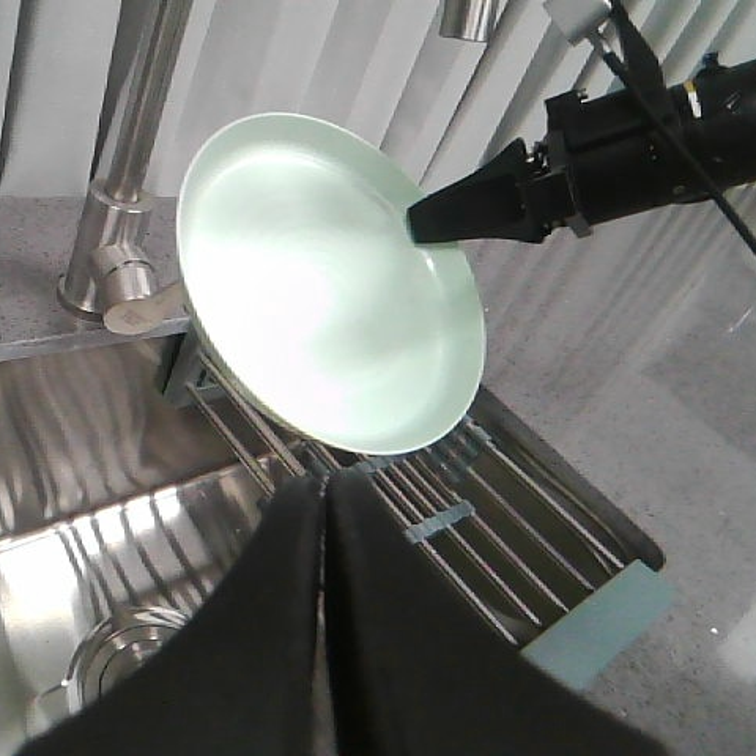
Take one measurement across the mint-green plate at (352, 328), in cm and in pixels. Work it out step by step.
Real span ≈ 17.9 cm
Edges: (222, 131), (428, 443)
Apparent span = sqrt((428 - 222)^2 + (443 - 131)^2) = 374 px
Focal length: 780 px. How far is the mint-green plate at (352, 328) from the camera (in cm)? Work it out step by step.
Distance from the camera = focal length * real span / apparent span = 780 * 17.9 / 374 = 37.3 cm
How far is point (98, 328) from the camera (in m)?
0.547
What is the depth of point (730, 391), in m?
0.887
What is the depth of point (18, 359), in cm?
51.3
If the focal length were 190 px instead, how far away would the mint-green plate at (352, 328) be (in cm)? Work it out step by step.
Distance from the camera = focal length * real span / apparent span = 190 * 17.9 / 374 = 9.1 cm
